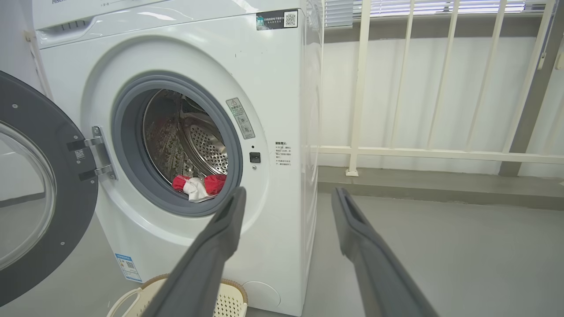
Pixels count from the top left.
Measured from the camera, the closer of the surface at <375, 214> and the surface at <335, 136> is the surface at <375, 214>.
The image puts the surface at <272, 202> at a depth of 17.2 inches.
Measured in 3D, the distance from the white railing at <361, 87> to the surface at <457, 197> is 28.2 inches.
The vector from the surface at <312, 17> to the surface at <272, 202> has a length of 14.6 inches.
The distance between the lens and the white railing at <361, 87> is 41.8 inches.
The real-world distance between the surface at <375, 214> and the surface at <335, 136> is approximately 18.2 inches.
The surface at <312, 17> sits 16.2 inches from the camera.
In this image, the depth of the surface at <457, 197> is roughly 40.6 inches.
